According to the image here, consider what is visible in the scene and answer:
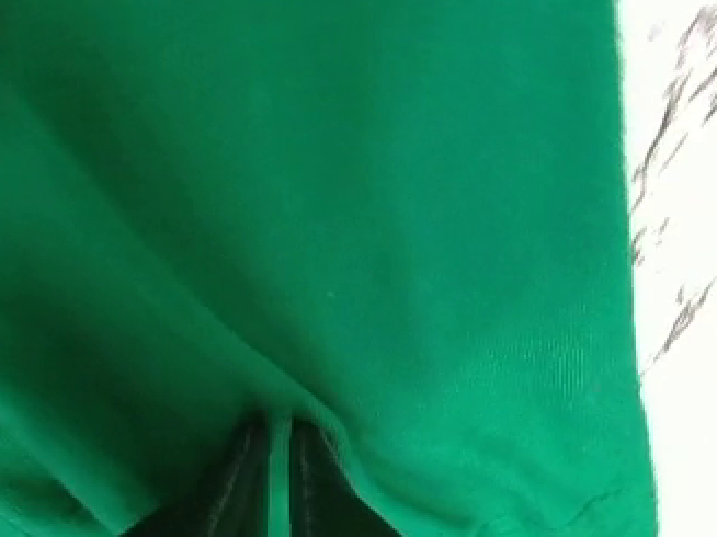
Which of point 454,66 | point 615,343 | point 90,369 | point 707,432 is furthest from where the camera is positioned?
point 707,432

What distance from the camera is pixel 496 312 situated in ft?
0.451

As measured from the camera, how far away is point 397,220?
122 mm

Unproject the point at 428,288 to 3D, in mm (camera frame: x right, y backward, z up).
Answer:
(10, -131, -3)

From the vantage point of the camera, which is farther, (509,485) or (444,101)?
(509,485)

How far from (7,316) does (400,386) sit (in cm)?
6.2

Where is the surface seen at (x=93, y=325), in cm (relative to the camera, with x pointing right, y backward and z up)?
(-3.9, -12.4, -0.8)

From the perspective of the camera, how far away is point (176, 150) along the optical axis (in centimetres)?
10.7

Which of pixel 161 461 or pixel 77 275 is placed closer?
pixel 77 275

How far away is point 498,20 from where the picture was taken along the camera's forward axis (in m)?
0.105

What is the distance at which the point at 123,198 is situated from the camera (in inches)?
4.38

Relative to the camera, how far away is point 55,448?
13.5cm

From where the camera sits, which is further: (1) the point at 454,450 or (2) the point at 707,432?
(2) the point at 707,432

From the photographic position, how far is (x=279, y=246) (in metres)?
0.119

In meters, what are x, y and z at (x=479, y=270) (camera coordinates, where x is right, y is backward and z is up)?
(0.018, -0.131, -0.001)

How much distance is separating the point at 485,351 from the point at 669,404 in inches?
2.30

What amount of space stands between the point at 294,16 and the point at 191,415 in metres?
0.068

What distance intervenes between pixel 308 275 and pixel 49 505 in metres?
0.065

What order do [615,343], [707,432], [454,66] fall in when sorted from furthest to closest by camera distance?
[707,432] → [615,343] → [454,66]

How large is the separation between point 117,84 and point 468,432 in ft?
0.287

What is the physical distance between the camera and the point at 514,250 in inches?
5.14

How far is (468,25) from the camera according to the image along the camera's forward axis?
104mm

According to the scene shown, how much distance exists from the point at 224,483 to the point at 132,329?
0.031 meters
